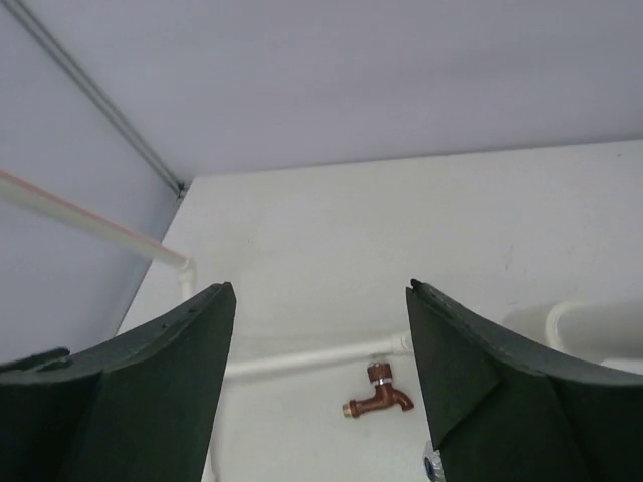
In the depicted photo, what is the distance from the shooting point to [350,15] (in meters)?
0.651

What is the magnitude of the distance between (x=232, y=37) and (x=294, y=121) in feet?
0.687

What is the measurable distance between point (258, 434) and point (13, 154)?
71.0 centimetres

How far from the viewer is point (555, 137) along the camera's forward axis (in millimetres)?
772

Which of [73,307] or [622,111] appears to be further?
[73,307]

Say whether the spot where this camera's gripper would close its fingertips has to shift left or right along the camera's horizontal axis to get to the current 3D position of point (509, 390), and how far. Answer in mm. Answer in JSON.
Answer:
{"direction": "right", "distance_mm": 35}

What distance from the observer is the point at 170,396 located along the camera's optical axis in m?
0.091

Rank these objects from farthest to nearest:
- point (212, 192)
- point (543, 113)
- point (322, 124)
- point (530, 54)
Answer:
point (212, 192), point (322, 124), point (543, 113), point (530, 54)

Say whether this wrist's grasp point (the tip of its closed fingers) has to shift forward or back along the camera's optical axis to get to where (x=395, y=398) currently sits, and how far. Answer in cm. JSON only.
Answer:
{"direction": "forward", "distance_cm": 44.8}

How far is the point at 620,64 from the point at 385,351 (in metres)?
0.607

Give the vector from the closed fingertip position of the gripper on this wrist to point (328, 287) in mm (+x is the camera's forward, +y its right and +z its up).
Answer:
(610, 12, -62)

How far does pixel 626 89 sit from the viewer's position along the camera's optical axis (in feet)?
2.184

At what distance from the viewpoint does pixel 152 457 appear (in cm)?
8.1

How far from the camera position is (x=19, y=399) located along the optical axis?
0.046 meters

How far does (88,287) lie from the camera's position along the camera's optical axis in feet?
3.003

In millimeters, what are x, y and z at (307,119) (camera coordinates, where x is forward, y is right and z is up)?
(863, -32, 279)

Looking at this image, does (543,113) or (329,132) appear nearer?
(543,113)

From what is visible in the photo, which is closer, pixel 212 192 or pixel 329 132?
pixel 329 132

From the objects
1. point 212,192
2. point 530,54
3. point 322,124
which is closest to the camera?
point 530,54

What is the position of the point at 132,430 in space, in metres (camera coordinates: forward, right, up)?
(0.072, -0.036, -0.034)

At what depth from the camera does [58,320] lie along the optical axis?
0.841 meters

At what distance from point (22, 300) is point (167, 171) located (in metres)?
0.498

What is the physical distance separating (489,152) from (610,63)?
0.243m

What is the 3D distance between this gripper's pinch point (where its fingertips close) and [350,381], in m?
0.537

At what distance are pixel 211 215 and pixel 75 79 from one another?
423 mm

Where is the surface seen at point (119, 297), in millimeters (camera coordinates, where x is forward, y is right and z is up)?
(935, -488, -123)

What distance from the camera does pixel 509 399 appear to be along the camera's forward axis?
0.229 feet
